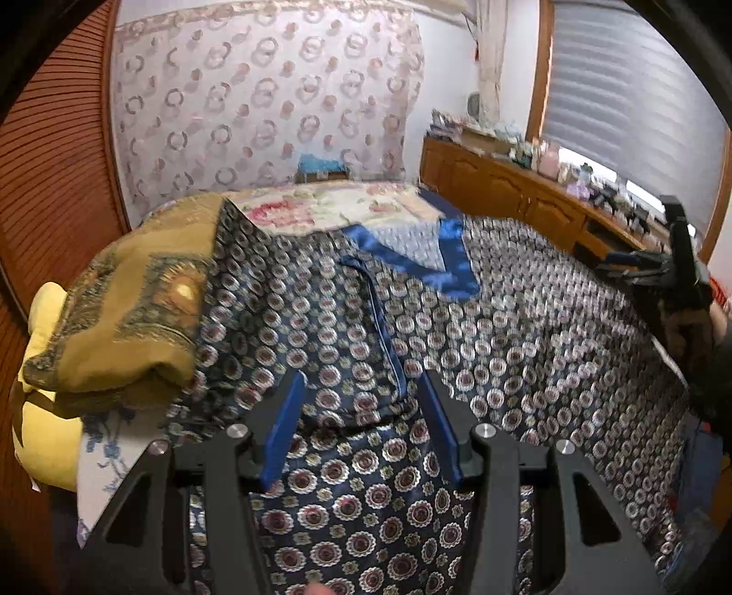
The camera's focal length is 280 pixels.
[INFO] 3D distance between the surface at (409,269) and the surface at (295,66) (cm): 195.6
[INFO] distance camera to the surface at (406,321) (cm): 24.7
[INFO] depth to the surface at (449,267) (cm): 32.5
[INFO] nearer the camera, the surface at (285,87) or the surface at (482,245): surface at (482,245)
[INFO] farther target (the surface at (295,66), the surface at (409,269)): surface at (295,66)
[INFO] distance from the surface at (449,267) to the surface at (285,87) (cm): 192.0
